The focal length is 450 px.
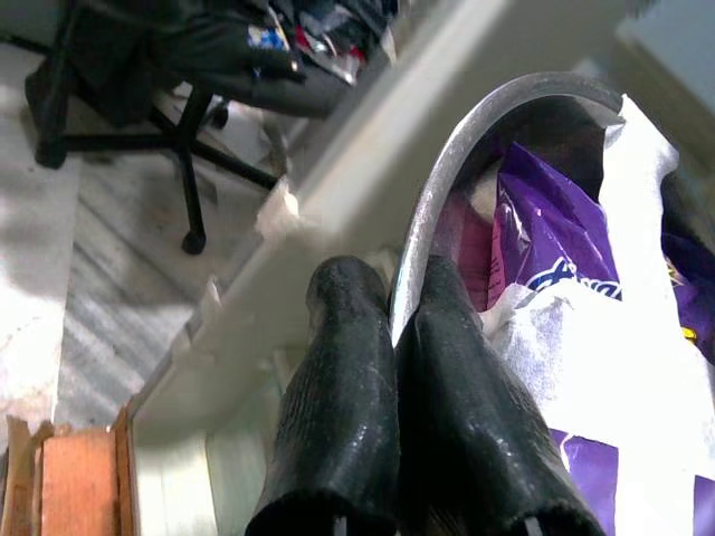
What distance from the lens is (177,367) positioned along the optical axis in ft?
1.470

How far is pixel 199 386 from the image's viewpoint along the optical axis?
491mm

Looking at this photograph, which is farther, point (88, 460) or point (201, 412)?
point (88, 460)

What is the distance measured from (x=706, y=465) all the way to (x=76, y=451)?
2.543 feet

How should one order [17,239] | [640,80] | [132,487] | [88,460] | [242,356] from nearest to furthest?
[640,80]
[242,356]
[132,487]
[88,460]
[17,239]

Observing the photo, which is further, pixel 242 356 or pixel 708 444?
pixel 242 356

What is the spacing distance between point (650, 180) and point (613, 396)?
0.074 metres

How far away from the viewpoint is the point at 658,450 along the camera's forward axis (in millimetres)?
98

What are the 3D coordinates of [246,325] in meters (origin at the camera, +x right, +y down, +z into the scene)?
(-0.098, 0.056, 0.403)

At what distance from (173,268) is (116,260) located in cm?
11.3

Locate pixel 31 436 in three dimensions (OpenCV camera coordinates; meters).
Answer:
(-0.482, 0.258, 0.668)

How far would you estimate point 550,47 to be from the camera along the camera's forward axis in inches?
9.18

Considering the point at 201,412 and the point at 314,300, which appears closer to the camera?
the point at 314,300

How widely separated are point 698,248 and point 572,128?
6.3cm

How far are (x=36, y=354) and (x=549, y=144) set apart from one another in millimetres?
890

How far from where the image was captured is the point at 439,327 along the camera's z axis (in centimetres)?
6.9

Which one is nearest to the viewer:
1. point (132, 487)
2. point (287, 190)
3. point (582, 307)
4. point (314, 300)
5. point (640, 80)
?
point (314, 300)

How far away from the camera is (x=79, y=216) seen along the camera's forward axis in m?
0.935

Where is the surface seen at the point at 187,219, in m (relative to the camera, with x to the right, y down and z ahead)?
(-0.407, -0.105, 1.085)

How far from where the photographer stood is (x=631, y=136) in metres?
0.135

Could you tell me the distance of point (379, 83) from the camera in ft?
0.786

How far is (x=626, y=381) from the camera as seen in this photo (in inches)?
3.94

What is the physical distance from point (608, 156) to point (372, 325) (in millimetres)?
108
